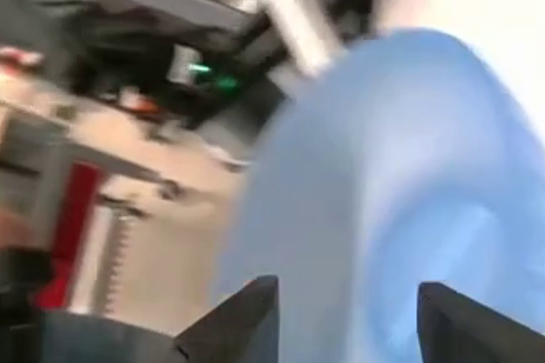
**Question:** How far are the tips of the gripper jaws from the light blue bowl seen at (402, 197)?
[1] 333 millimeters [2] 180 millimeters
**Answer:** [2]

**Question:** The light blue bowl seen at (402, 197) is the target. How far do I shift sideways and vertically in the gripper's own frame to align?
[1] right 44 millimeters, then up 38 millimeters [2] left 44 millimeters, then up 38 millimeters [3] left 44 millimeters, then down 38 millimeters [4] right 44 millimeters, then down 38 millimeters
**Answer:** [4]

